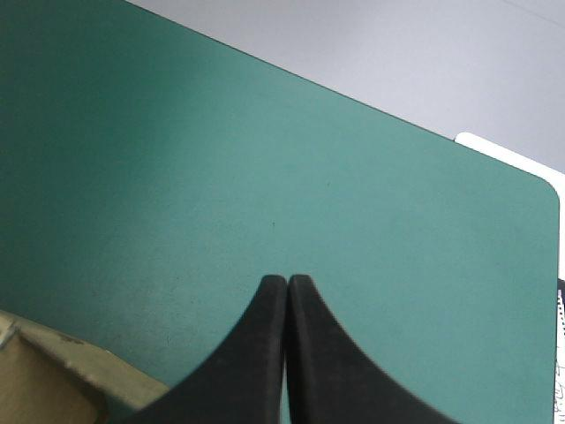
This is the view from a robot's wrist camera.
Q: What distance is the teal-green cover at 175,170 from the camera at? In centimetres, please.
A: Seen from the camera, the teal-green cover lies at a depth of 49.8 cm.
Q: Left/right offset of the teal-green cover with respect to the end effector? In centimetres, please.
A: With respect to the gripper tips, the lateral displacement of the teal-green cover is 12.4 cm left.
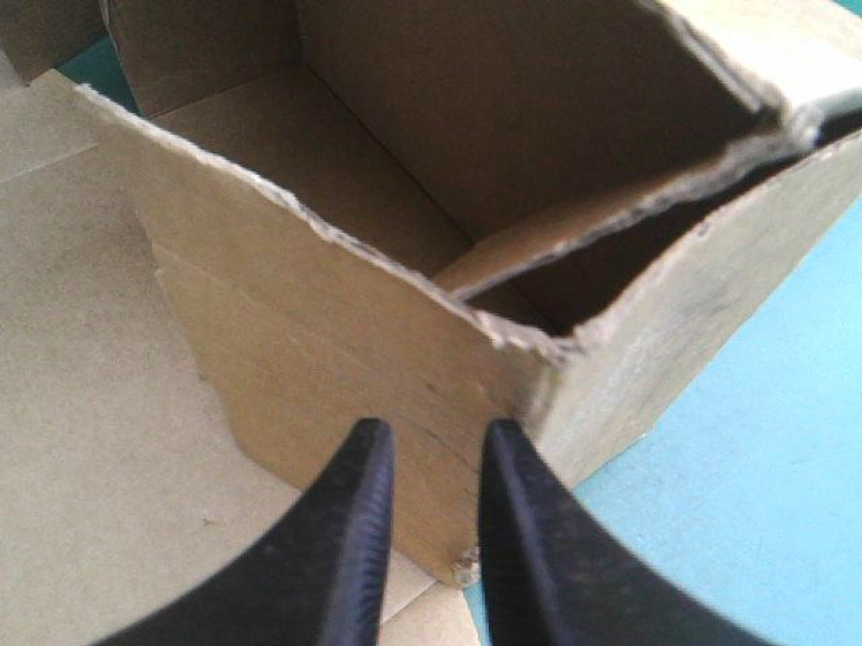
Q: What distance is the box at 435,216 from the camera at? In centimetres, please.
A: Seen from the camera, the box at 435,216 lies at a depth of 32.7 cm.
